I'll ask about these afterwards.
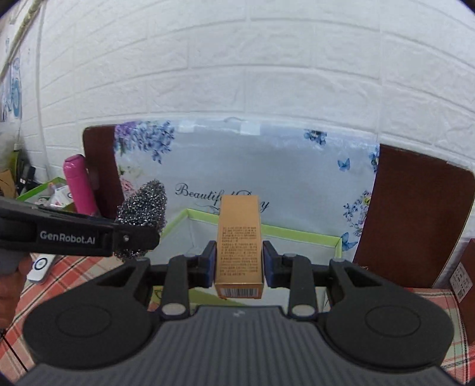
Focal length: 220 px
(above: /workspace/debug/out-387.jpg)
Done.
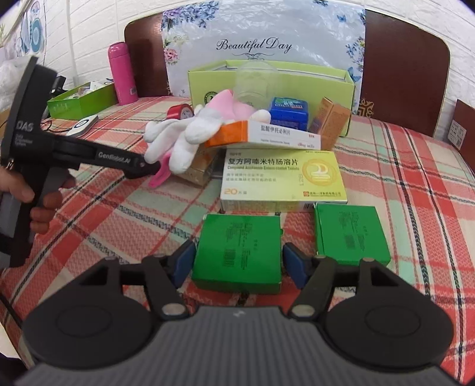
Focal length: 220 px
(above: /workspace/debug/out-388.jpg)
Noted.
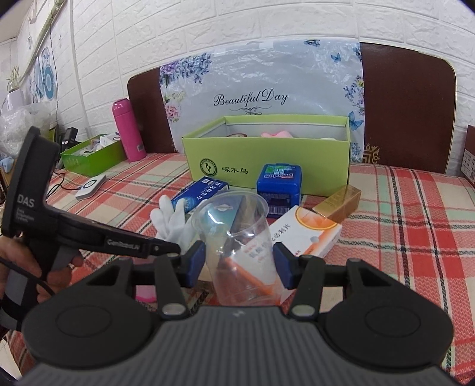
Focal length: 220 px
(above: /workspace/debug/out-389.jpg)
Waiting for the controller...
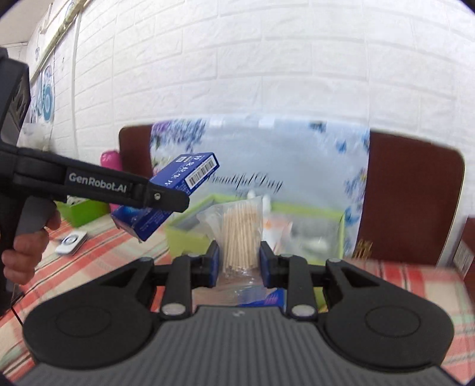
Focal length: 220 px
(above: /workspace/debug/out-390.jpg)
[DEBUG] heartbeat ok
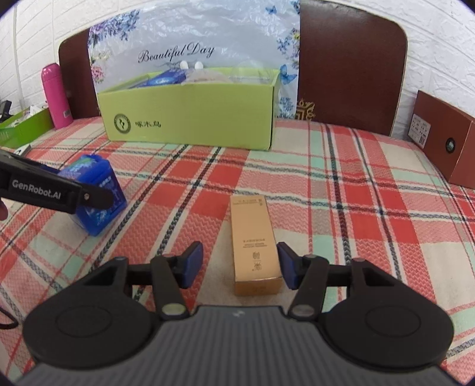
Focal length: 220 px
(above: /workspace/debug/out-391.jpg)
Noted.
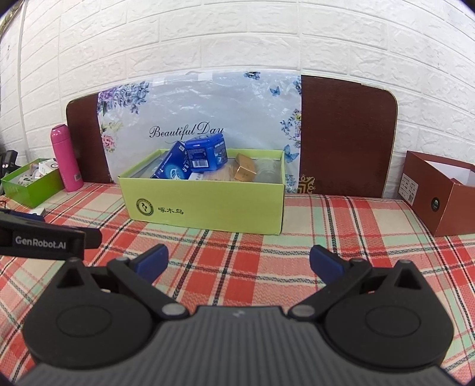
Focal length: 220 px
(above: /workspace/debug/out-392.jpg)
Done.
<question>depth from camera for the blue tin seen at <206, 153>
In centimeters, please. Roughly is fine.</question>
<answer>Looks like 36 cm.</answer>
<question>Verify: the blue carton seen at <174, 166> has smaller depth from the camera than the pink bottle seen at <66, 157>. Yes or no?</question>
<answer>Yes.</answer>
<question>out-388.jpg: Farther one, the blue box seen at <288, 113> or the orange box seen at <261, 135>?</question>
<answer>The blue box is more distant.</answer>
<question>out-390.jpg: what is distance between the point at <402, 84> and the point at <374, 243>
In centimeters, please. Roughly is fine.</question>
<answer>30 cm or so.</answer>
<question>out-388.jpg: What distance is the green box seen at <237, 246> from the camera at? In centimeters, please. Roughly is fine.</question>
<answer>The camera is 14 cm from the green box seen at <237, 246>.</answer>
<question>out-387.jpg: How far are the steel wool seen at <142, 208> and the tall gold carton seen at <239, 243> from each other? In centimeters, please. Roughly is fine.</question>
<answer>Approximately 10 cm.</answer>
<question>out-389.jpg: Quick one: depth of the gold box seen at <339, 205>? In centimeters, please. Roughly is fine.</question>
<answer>The depth is 25 cm.</answer>
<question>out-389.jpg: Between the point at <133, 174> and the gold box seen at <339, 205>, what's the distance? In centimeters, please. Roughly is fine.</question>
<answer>It's about 46 cm.</answer>
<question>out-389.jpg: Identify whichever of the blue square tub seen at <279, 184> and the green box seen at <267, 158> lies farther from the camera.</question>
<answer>I think the green box.</answer>
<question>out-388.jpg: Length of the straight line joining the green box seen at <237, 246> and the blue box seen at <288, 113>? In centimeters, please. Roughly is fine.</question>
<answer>approx 19 cm</answer>
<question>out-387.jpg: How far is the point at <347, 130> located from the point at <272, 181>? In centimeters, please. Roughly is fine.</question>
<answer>Estimated: 13 cm.</answer>
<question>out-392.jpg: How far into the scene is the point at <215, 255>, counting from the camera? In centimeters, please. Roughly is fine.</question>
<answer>The depth is 30 cm.</answer>
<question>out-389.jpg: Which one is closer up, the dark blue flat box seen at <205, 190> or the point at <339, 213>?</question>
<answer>The point at <339, 213> is nearer.</answer>
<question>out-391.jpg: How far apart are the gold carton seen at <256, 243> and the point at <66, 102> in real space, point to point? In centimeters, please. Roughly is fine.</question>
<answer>It's about 65 cm.</answer>
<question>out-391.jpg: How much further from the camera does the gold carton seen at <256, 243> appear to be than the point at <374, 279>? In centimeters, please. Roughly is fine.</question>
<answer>Just about 6 cm.</answer>
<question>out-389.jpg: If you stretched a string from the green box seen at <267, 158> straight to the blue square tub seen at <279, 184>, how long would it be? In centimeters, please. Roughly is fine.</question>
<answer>It's about 7 cm.</answer>
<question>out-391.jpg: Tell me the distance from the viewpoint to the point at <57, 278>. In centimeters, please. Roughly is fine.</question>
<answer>I'd estimate 13 cm.</answer>
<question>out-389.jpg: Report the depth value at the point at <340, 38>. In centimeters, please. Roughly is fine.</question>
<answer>31 cm from the camera.</answer>
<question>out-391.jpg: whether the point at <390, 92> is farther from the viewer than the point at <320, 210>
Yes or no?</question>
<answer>Yes.</answer>
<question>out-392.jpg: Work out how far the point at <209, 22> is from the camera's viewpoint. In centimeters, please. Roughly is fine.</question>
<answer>The depth is 35 cm.</answer>
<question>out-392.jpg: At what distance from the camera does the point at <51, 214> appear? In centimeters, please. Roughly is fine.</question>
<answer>I'd estimate 38 cm.</answer>
